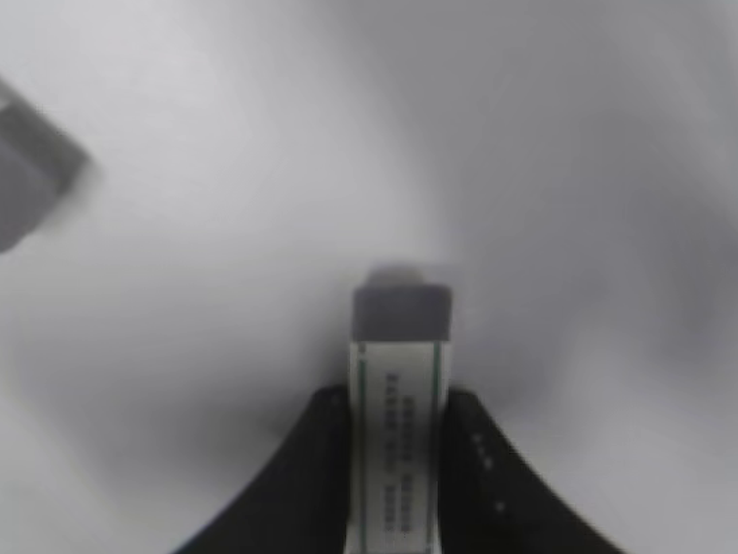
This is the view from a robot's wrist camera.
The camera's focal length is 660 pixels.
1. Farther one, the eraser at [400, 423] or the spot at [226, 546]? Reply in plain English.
The eraser at [400, 423] is the more distant one.
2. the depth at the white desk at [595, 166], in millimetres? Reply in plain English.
Close to 106 millimeters.
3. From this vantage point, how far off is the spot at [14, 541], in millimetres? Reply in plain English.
I'd estimate 130 millimeters.
